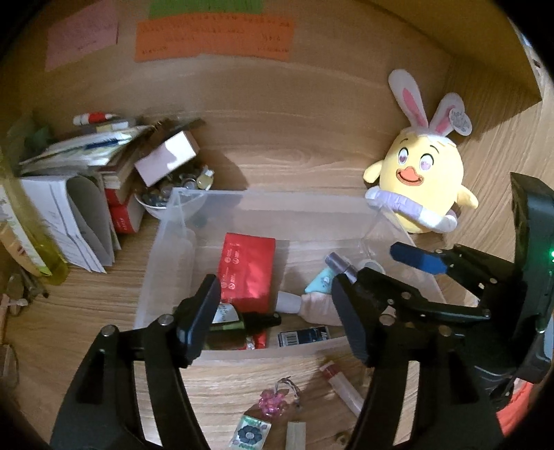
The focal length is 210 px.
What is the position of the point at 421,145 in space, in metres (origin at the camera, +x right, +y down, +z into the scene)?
(0.221, -0.120, 0.252)

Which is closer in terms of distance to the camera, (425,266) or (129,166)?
(425,266)

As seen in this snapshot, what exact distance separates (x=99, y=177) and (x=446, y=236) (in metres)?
0.551

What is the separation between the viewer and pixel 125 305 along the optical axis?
17.4cm

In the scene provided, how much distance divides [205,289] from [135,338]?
42 millimetres

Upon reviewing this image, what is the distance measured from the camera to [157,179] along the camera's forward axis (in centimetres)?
21.8

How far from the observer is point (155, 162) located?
0.208m

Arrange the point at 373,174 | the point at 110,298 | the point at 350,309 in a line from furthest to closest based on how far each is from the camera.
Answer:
the point at 373,174, the point at 110,298, the point at 350,309

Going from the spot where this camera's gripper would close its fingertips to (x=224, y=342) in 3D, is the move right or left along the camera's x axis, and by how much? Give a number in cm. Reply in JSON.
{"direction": "left", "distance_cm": 3.9}

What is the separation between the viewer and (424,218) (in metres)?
0.247

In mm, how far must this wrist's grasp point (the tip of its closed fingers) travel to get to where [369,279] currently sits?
74

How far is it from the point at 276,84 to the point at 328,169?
17.7cm

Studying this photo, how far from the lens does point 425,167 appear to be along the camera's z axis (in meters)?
0.251

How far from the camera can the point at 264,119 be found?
0.281m

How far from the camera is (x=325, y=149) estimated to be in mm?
336

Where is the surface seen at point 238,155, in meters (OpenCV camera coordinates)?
(-0.059, -0.104, 0.311)

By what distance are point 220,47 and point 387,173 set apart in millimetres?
317

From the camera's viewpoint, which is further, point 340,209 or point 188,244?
point 340,209

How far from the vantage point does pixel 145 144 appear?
18.2cm

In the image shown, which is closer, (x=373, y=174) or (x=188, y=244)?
(x=188, y=244)

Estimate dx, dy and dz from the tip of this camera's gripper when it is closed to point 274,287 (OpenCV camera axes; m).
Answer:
(-0.003, 0.035, 0.097)

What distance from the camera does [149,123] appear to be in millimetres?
235

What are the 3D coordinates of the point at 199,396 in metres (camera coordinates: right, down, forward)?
(-0.067, 0.150, 0.130)

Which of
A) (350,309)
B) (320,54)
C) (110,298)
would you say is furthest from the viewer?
(320,54)

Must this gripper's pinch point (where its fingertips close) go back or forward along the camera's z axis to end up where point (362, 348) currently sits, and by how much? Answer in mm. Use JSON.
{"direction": "back", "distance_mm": 64}

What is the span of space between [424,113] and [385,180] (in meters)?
0.147

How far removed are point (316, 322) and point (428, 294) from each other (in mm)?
120
